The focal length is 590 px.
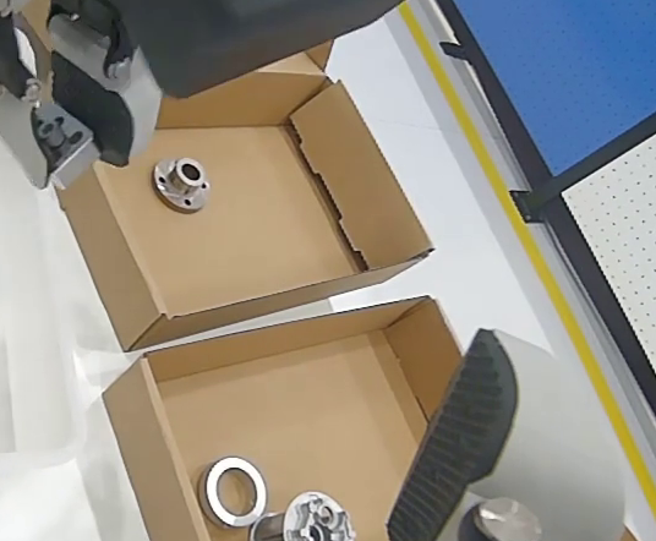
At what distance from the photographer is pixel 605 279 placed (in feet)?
5.272

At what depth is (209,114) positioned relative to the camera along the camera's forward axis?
58.4cm

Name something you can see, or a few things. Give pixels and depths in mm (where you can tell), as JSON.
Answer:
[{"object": "hub", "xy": [173, 180], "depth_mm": 514}, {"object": "metal ring", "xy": [233, 487]}]

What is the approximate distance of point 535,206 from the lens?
5.577 feet

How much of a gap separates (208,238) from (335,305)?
0.154 meters

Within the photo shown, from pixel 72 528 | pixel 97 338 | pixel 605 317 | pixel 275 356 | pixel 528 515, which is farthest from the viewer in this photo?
pixel 605 317

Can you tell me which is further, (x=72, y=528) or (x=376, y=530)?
(x=376, y=530)

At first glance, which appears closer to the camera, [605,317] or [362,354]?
[362,354]

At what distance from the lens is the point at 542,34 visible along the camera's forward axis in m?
1.760

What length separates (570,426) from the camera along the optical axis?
0.092 metres

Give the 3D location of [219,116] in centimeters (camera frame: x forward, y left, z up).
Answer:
(59.7, 10.9, 15.2)

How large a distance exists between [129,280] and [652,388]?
1491mm

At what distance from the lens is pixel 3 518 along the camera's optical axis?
310 mm

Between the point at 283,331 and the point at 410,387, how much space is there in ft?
0.553

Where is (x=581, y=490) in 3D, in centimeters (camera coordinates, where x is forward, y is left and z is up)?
(8.9, -3.5, -3.1)

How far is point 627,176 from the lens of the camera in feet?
5.300

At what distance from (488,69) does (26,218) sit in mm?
1639

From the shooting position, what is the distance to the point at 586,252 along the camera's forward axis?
1633mm
